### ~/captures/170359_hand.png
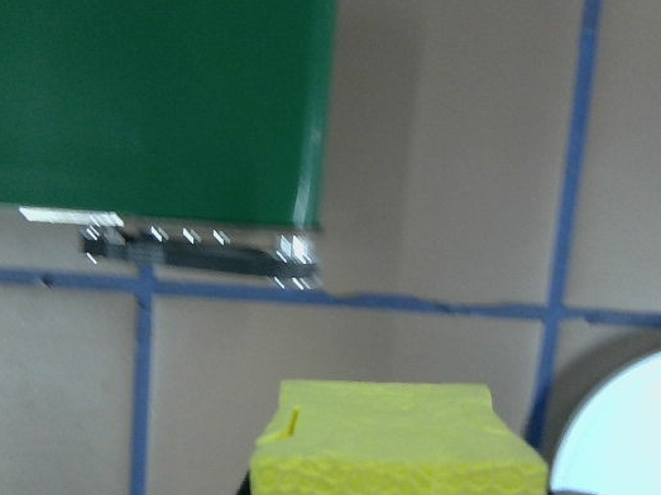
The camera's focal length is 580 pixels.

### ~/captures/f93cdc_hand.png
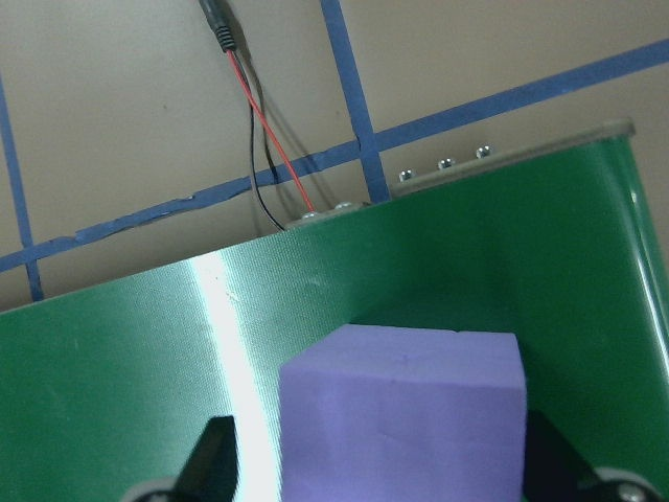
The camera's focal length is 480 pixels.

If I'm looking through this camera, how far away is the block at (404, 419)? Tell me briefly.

The camera is 12.3 centimeters from the block at (404, 419).

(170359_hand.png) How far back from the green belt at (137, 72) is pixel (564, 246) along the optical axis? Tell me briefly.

Looks like 8.3 centimeters.

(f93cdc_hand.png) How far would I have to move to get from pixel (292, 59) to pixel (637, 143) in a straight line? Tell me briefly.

Roughly 17.3 centimeters in a straight line.

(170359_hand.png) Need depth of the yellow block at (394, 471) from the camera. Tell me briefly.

Estimated at 11.4 centimeters.

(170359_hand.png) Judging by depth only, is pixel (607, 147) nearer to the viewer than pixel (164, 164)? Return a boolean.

False

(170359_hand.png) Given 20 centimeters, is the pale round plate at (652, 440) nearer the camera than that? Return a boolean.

False

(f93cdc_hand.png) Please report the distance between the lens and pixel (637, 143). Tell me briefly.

Roughly 21.3 centimeters from the viewpoint.

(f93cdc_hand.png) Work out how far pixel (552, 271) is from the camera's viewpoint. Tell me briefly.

It's 15.9 centimeters away.

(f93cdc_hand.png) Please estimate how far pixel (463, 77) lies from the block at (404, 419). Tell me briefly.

That's roughly 17.5 centimeters.

